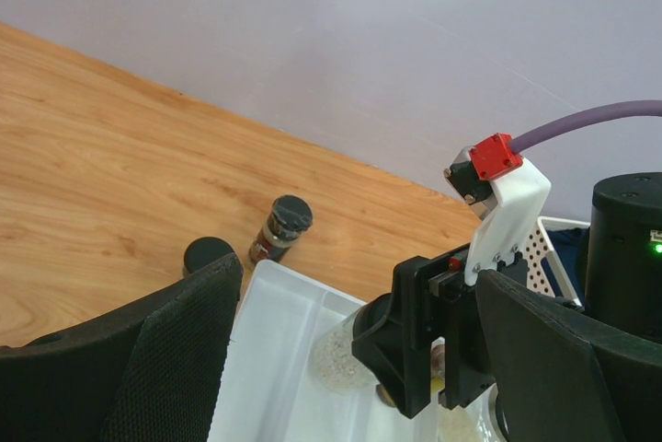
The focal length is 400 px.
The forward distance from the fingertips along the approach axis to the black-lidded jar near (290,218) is 162 mm.
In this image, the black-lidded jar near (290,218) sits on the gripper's left.
